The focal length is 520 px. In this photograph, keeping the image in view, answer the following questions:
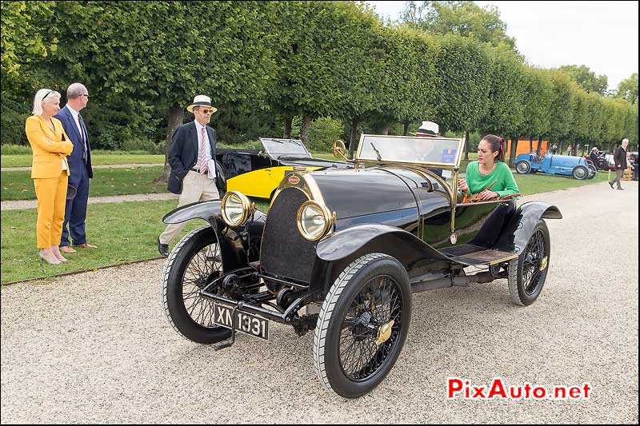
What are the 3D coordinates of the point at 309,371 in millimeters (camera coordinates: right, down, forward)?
(-65, 960, 3146)

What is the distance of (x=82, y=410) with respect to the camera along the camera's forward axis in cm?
255

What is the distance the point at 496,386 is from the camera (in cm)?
302

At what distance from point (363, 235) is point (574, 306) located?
2.74 meters

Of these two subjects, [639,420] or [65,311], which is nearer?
[639,420]

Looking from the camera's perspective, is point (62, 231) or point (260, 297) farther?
point (62, 231)

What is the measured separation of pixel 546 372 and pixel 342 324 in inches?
56.2

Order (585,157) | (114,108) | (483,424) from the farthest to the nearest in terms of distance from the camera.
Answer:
(114,108) → (585,157) → (483,424)

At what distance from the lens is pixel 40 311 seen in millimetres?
3824

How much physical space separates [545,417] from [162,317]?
2.66 m

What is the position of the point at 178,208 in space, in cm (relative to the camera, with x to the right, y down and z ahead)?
(-108, -4, 395)

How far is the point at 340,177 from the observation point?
3484 mm

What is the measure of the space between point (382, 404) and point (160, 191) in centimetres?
925

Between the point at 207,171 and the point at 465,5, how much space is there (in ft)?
154

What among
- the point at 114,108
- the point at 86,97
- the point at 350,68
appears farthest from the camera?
the point at 114,108

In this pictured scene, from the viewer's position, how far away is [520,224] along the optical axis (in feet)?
14.8

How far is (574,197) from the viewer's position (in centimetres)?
1444

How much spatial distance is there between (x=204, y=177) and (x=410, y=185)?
2609mm

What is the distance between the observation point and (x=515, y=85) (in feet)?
80.3

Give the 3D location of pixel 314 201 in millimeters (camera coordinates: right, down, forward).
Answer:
(-35, -65, 2998)

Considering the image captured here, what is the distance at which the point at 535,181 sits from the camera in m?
19.3

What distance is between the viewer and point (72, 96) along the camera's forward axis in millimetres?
5348
